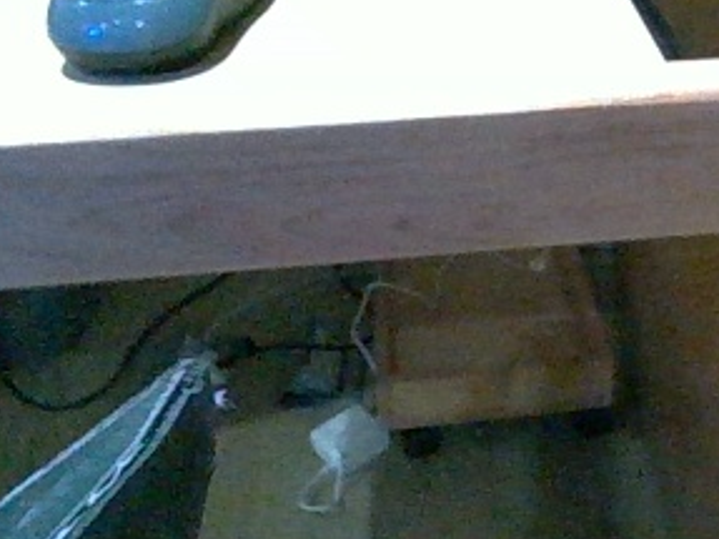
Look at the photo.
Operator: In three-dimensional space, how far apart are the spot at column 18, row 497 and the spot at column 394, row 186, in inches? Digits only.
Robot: 7.1
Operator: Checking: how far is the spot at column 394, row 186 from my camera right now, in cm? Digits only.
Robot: 25.8
